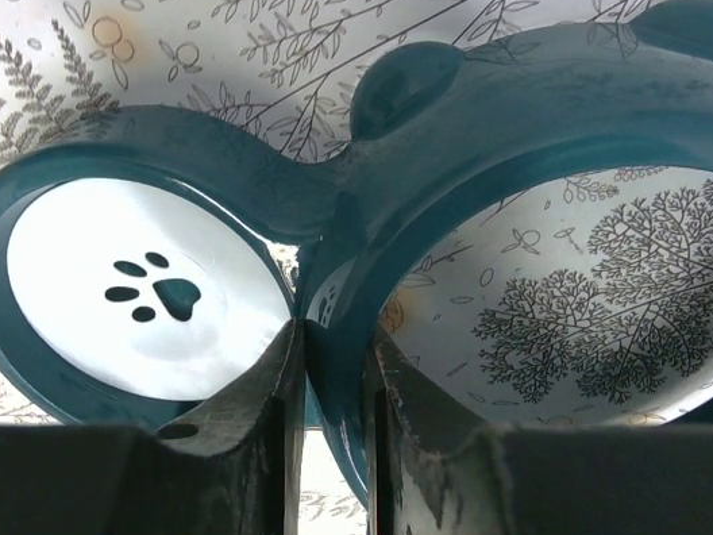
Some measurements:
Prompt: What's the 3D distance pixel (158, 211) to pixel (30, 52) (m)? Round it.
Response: Approx. 0.06m

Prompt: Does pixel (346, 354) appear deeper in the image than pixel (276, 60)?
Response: No

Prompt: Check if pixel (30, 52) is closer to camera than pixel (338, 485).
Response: Yes

